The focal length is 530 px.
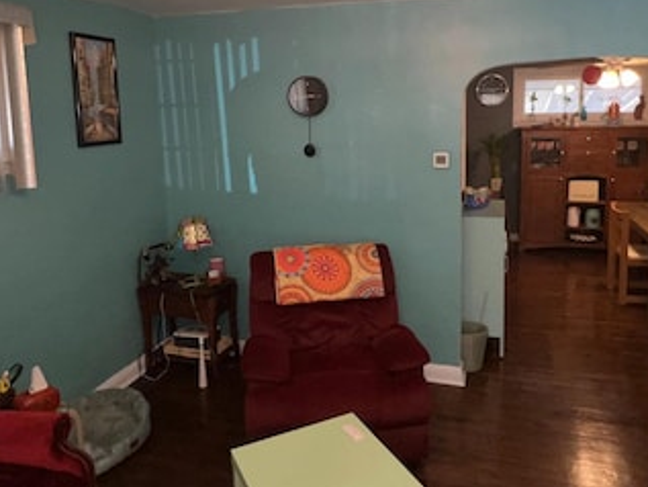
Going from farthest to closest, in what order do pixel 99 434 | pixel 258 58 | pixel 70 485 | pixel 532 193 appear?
1. pixel 532 193
2. pixel 258 58
3. pixel 99 434
4. pixel 70 485

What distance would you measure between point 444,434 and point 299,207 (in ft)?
5.17

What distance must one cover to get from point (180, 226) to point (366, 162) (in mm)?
1317

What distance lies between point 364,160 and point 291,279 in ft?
2.87

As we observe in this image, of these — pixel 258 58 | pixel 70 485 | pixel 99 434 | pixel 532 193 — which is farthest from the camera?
pixel 532 193

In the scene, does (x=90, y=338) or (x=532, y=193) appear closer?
(x=90, y=338)

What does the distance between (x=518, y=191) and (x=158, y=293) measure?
439 centimetres

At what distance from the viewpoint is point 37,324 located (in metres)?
2.80

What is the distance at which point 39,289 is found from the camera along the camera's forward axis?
9.14ft

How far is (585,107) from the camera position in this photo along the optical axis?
585 cm

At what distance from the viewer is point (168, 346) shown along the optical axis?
3576 millimetres

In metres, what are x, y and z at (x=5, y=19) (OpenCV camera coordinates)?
(-1.43, -1.02, 2.30)

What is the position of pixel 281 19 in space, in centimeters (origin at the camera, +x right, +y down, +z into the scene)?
(-27, -143, 317)

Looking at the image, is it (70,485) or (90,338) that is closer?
(70,485)

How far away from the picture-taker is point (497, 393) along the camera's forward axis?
3.26 metres

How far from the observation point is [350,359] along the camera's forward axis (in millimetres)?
2800

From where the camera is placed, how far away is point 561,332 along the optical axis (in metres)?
4.03

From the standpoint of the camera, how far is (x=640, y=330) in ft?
13.1

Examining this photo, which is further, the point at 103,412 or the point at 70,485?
the point at 103,412

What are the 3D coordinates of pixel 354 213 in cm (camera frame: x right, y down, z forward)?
(20, -22, 337)

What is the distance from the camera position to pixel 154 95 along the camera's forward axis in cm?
352

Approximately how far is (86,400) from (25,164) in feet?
4.17

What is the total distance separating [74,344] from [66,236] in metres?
0.60
